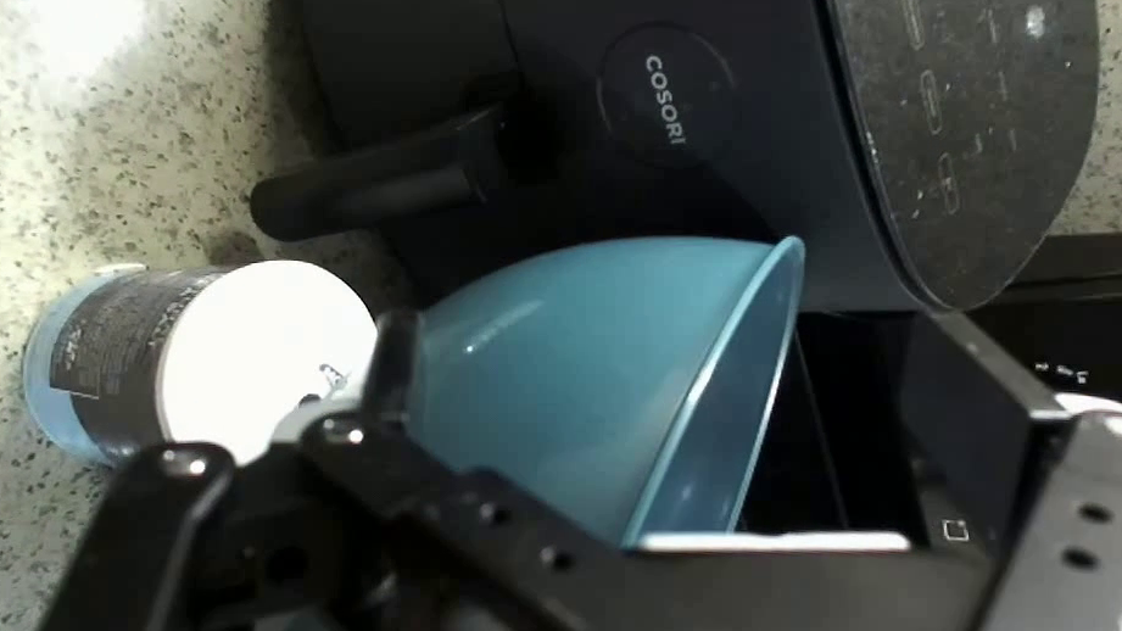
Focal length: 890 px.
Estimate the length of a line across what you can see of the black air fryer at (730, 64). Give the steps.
Real size ~ 38.6 cm
Opposite edges: (316, 64), (1097, 64)
Size in pixels = 1097 - 316 = 781 px
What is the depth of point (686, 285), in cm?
22.7
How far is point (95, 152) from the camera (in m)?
0.40
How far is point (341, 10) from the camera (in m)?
0.43
